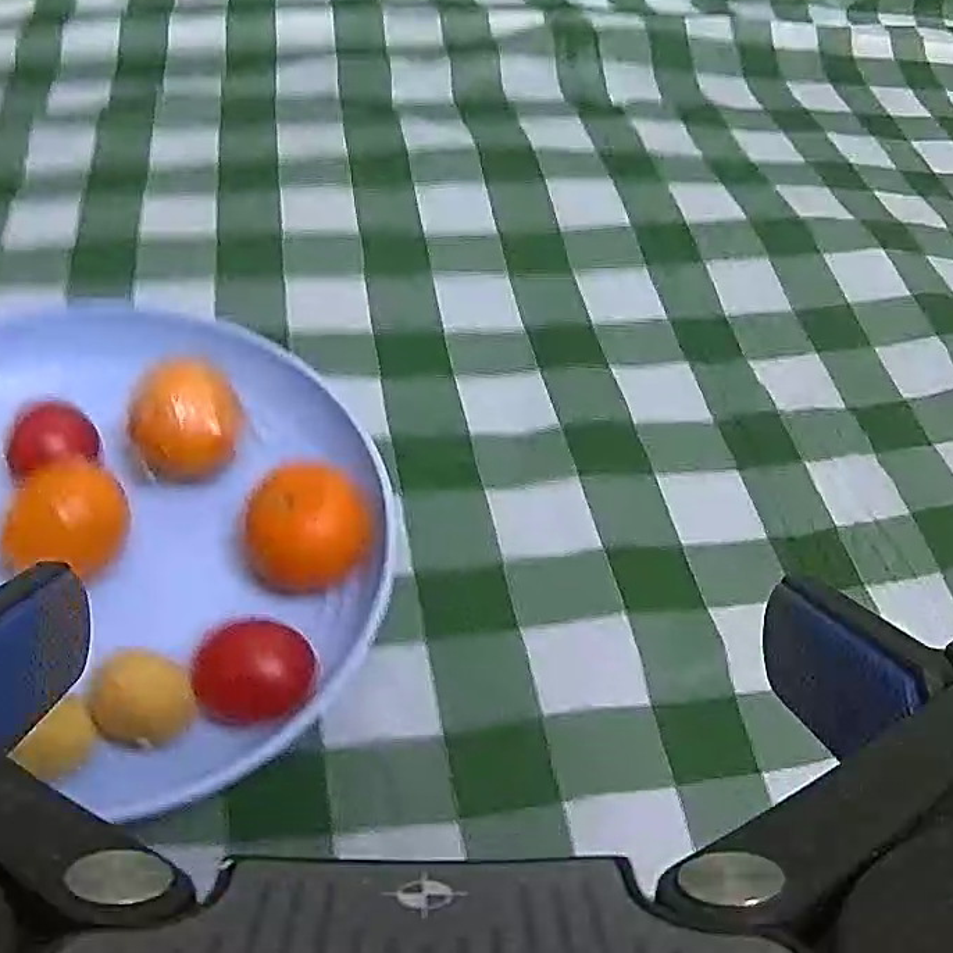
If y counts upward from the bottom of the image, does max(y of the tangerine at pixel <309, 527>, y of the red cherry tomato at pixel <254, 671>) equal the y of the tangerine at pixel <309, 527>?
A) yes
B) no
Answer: A
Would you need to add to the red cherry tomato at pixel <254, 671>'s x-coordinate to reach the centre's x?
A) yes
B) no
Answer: A
